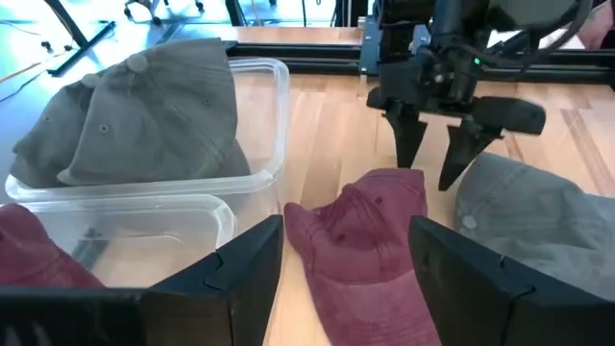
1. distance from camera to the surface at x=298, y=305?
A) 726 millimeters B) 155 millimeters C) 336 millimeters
C
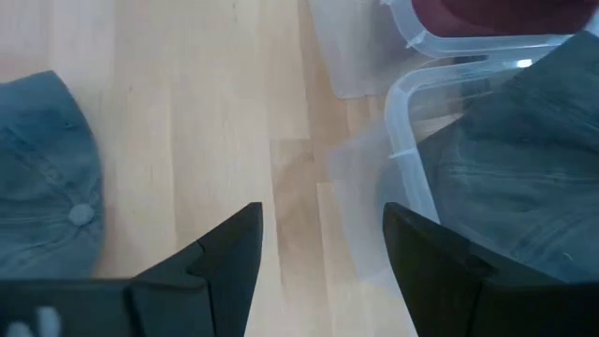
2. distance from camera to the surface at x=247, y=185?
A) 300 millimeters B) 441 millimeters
A
